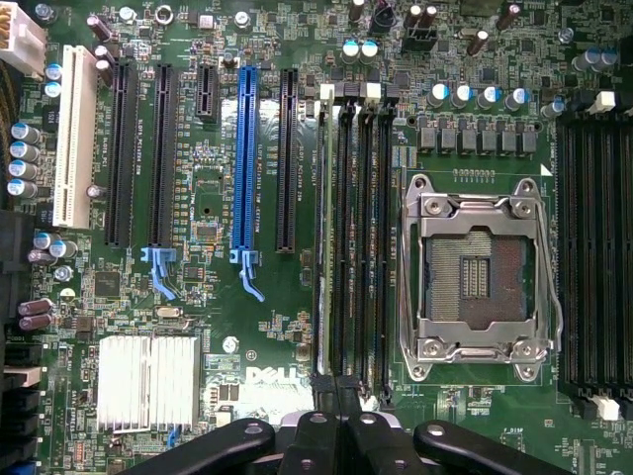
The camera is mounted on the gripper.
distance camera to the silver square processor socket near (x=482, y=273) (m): 0.197
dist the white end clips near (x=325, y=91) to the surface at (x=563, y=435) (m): 0.209
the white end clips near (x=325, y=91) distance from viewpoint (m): 0.182
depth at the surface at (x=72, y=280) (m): 0.192
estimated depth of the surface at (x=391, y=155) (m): 0.199
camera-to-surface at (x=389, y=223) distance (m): 0.196
